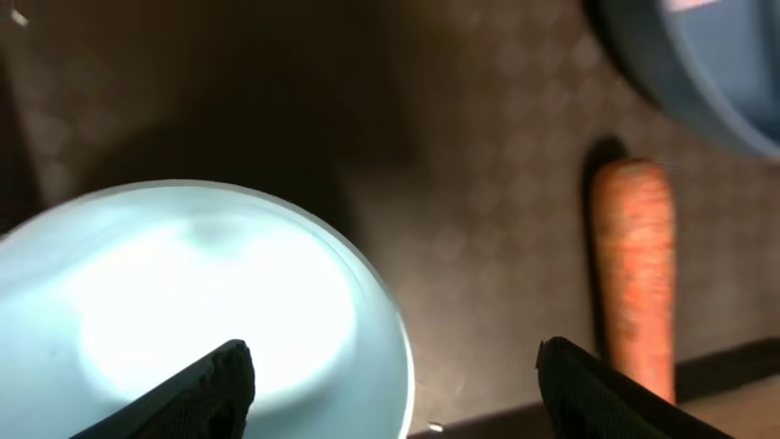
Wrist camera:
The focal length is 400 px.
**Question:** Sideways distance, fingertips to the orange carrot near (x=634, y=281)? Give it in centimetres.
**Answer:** right 9.5 cm

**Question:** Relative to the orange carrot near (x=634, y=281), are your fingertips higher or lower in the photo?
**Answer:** lower

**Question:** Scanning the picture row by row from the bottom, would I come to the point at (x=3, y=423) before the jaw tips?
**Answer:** yes

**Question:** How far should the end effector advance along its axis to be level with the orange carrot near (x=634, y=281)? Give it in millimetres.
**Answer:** 56 mm

